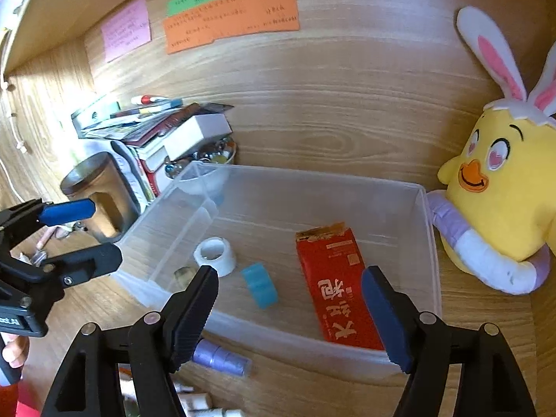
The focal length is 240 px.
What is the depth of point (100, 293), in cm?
21.9
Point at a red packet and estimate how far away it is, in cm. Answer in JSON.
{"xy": [337, 285], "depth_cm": 19.9}
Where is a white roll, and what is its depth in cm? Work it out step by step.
Position in the image: (215, 255)
Edges: (198, 244), (236, 265)
Size in the image = sqrt((236 - 198)^2 + (265 - 244)^2) = 43 px
Real size ≈ 4.4 cm
Distance from the camera = focal length * real size / size in the image = 240 * 4.4 / 43 = 24.6 cm
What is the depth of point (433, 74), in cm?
20.1
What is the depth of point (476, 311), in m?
0.17
